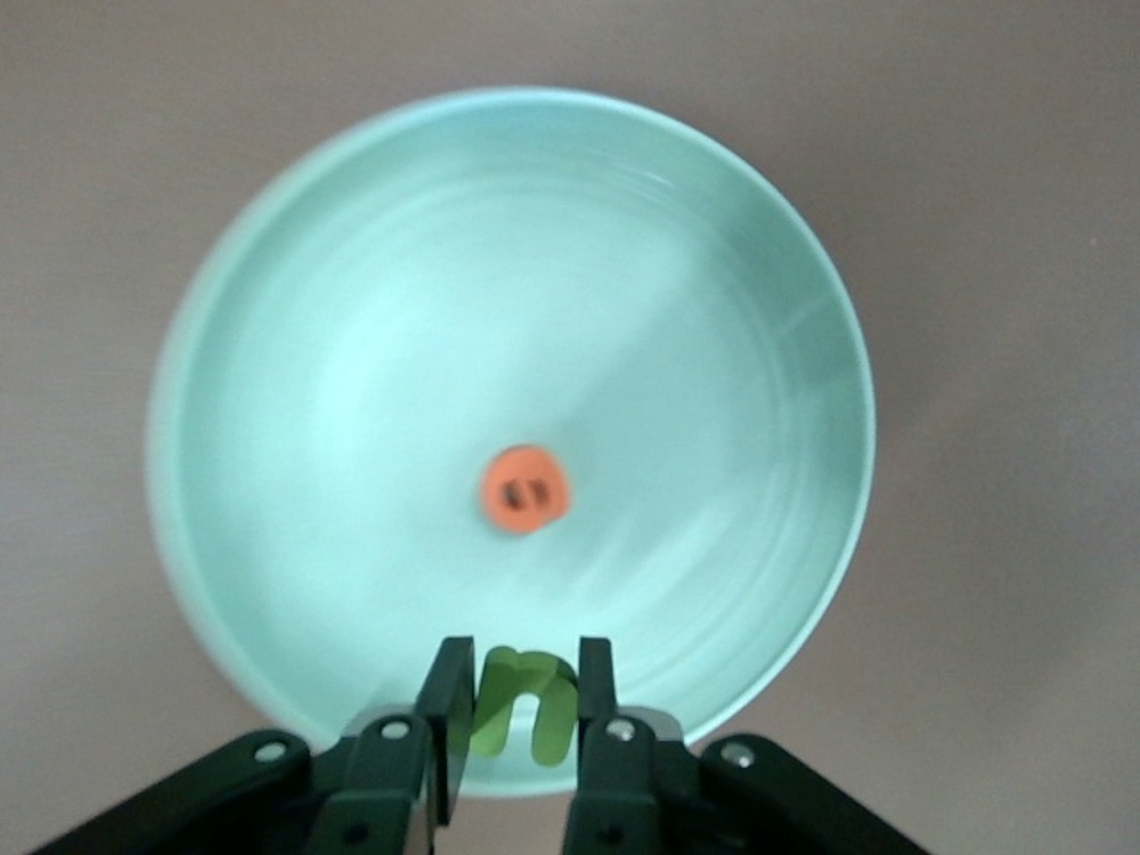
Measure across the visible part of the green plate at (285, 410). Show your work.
True size ≈ 21.3 cm
Edges: (147, 421), (874, 411)
Size in the image = sqrt((874 - 147)^2 + (421 - 411)^2) = 727 px
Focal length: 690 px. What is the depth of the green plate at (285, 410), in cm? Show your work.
Depth = focal length * true size / size in the image = 690 * 21.3 / 727 = 20.2 cm
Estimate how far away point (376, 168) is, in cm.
17.4
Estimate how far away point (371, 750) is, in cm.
11.3
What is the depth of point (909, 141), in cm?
21.9
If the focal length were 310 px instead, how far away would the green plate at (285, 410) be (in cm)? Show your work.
Depth = focal length * true size / size in the image = 310 * 21.3 / 727 = 9.1 cm
